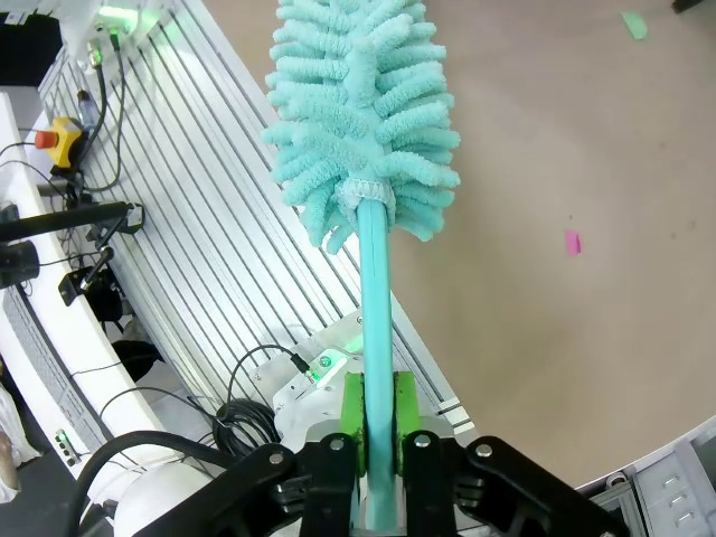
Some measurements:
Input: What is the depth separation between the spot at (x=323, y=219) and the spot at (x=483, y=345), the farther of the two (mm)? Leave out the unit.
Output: 233
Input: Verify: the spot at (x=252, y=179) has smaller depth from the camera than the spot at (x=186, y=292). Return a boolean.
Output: True
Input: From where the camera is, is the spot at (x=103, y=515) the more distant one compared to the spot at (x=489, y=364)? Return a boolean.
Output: True
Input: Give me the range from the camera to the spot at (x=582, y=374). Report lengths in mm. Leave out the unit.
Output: 345
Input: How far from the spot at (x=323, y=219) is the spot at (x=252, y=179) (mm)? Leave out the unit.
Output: 454
